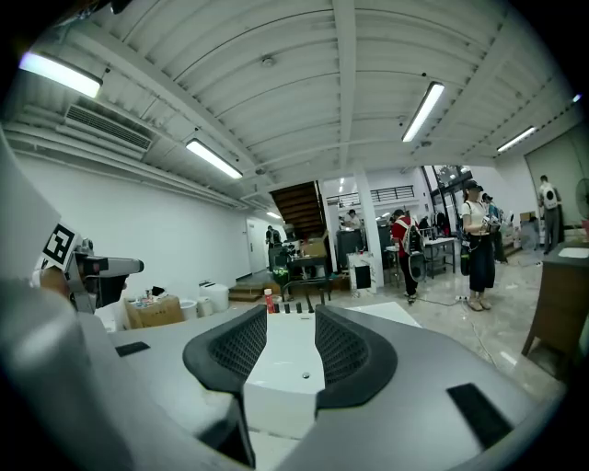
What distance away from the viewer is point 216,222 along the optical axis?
3.40m

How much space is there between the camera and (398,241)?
6.425 ft

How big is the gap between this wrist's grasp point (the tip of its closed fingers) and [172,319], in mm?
2141

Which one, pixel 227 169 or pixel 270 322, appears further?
pixel 227 169

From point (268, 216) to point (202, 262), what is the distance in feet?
11.28

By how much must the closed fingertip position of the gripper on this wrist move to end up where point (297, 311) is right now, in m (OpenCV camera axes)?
(0.055, 0.577, 0.997)

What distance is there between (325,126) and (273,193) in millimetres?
2326

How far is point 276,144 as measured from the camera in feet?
7.08

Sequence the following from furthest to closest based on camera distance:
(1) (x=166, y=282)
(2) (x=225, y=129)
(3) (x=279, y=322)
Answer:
(1) (x=166, y=282), (2) (x=225, y=129), (3) (x=279, y=322)

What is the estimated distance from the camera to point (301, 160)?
8.979 feet

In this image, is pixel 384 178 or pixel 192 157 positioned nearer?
pixel 192 157

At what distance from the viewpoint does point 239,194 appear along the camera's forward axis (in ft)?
12.29

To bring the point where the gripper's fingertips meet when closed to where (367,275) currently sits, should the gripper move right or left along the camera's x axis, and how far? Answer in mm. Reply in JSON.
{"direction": "right", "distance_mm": 1374}

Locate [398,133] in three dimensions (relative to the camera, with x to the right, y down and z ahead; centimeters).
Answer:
(198.5, -192.6, 185.3)

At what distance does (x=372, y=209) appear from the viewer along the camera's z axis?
8.859 ft

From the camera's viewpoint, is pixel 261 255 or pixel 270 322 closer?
pixel 270 322

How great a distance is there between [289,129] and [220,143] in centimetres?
110.3

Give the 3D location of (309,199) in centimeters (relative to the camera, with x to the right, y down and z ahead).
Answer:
(51.3, -111.3, 395.9)

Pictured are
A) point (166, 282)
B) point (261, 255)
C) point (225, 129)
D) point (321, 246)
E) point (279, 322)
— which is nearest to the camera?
point (279, 322)

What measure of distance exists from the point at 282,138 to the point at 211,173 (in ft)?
5.54

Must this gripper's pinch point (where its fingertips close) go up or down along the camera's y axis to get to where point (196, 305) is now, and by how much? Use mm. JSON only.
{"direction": "down", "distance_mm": 1052}

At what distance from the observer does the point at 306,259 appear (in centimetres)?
265.1

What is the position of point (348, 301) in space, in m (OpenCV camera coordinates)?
(1.005, 1.143, 2.265)

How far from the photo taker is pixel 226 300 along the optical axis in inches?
99.34

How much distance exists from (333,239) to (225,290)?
261.5 centimetres

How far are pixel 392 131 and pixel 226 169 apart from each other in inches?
117.75

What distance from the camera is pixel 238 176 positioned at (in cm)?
234.8
